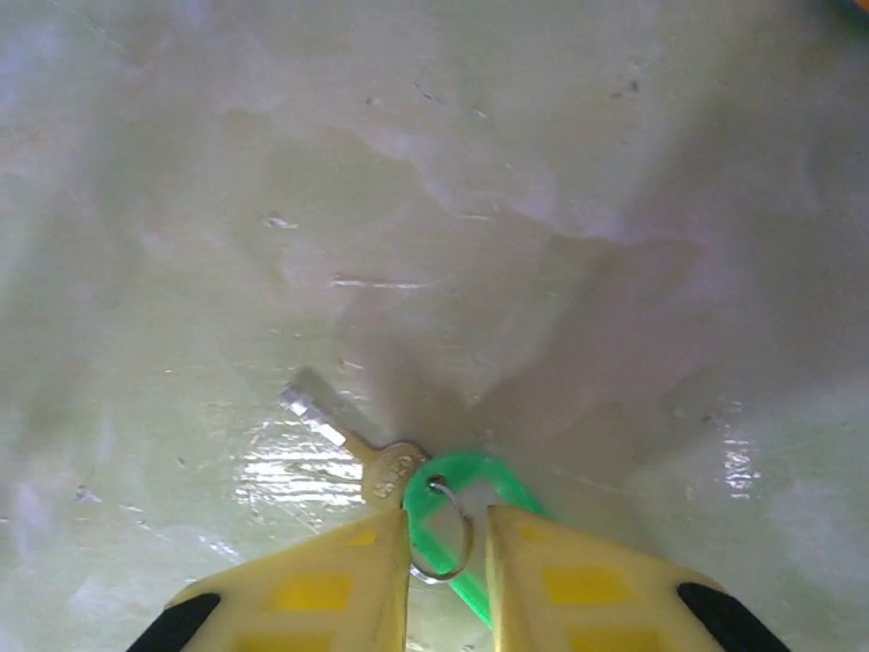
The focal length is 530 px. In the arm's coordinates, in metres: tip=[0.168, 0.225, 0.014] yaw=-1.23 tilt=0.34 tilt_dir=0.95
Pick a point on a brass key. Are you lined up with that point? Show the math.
Brass key: pixel (350, 450)
Spot straight below the gripper: (452, 522)
Error right in the image ~ -0.019 m
Error up in the image ~ 0.012 m
Image right, in the arm's axes = (cos(yaw), sin(yaw)) = (cos(-1.23), sin(-1.23)) = (0.334, -0.942)
Image up, in the arm's axes = (-sin(yaw), cos(yaw)) = (0.942, 0.334)
Move = error right * image right + error up * image up = -0.019 * (0.334, -0.942) + 0.012 * (0.942, 0.334) = (0.005, 0.022) m
New position = tip + move = (0.168, 0.225) + (0.005, 0.022) = (0.173, 0.247) m
Distance to move = sqrt(0.005**2 + 0.022**2) = 0.023 m
Lined up (within 0.02 m)? 0.023 >= 0.02, so no
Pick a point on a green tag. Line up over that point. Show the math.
Green tag: pixel (478, 478)
Spot straight below the gripper: (452, 522)
Error right in the image ~ 0.005 m
Error up in the image ~ 0.009 m
Image right, in the arm's axes = (cos(yaw), sin(yaw)) = (cos(-1.23), sin(-1.23)) = (0.334, -0.942)
Image up, in the arm's axes = (-sin(yaw), cos(yaw)) = (0.942, 0.334)
Move = error right * image right + error up * image up = 0.005 * (0.334, -0.942) + 0.009 * (0.942, 0.334) = (0.010, -0.002) m
New position = tip + move = (0.168, 0.225) + (0.010, -0.002) = (0.178, 0.223) m
Distance to move = sqrt(0.010**2 + (-0.002)**2) = 0.010 m
Lined up before the move (within 0.02 m)? 0.010 < 0.02, so yes
